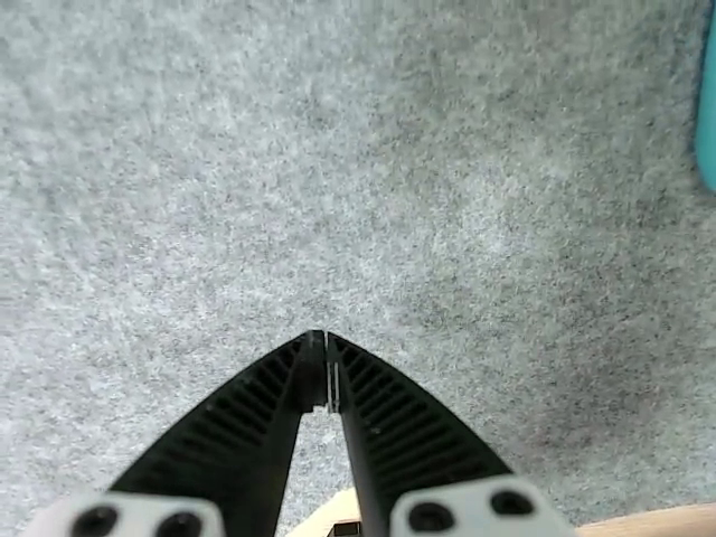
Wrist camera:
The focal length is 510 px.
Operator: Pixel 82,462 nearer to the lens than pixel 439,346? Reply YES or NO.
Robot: NO
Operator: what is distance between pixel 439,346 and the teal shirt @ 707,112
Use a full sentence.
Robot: The actual distance between pixel 439,346 and the teal shirt @ 707,112 is close to 11.4 centimeters.
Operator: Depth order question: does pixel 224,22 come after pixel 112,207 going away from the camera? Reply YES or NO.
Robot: NO
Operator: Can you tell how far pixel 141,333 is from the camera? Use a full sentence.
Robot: The range from the camera to pixel 141,333 is 19.3 centimeters.
